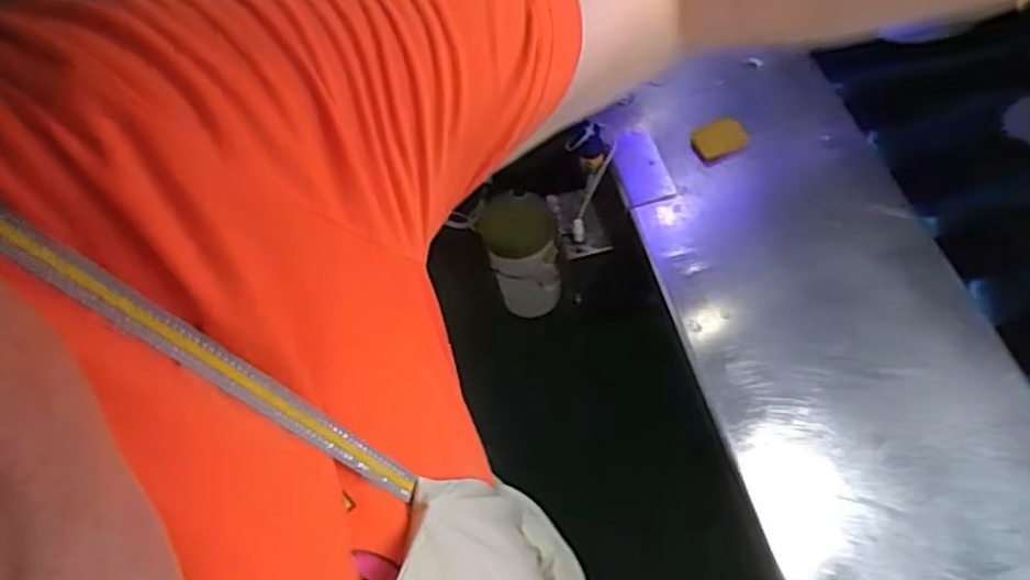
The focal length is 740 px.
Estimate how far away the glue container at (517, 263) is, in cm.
82.5
